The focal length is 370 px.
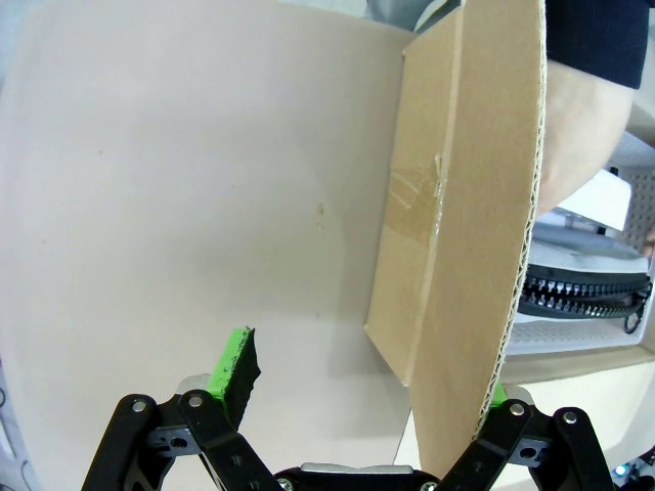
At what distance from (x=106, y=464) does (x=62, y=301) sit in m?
0.271

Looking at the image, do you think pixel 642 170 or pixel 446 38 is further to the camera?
pixel 642 170

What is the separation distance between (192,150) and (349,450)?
327mm

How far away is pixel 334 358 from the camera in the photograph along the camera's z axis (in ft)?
1.077

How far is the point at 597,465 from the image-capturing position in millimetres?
69

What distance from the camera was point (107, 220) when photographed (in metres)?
0.271

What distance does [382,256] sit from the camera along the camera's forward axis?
301 mm

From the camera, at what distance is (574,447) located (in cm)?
7.8

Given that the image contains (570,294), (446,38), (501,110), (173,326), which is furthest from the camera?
(173,326)

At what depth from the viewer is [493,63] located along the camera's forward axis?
0.129 m

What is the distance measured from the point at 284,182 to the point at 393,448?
0.979 feet

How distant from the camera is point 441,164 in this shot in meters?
0.194

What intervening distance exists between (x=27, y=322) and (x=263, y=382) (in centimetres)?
24.1

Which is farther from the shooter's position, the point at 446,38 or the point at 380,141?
the point at 380,141

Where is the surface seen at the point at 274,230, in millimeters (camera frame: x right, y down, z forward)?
(-43, -16, 298)

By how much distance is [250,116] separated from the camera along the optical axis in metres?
0.278

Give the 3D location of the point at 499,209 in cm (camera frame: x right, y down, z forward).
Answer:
(6.1, -1.5, 12.2)

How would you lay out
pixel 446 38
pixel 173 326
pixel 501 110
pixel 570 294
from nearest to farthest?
pixel 501 110
pixel 446 38
pixel 570 294
pixel 173 326

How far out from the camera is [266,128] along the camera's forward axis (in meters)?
0.282

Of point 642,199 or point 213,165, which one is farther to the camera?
point 642,199

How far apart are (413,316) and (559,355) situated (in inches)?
7.54

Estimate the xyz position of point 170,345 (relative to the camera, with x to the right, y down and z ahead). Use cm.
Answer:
(-13.8, 8.3, 29.9)

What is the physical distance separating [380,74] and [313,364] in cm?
26.2
